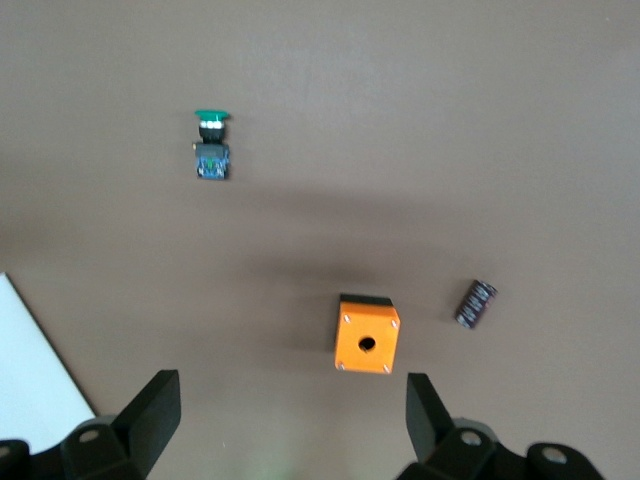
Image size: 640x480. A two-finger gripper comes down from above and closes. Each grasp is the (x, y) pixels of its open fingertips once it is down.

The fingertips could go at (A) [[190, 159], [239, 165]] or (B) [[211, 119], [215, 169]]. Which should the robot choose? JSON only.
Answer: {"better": "A", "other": "too_narrow"}

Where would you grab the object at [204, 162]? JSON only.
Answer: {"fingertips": [[189, 143], [237, 145]]}

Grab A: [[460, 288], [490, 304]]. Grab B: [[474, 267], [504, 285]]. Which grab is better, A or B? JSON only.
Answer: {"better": "A", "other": "slips"}

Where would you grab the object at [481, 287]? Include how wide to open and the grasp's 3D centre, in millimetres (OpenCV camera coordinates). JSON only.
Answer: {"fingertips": [[454, 321], [491, 279]], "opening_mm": 77, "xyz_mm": [205, 81, 526]}

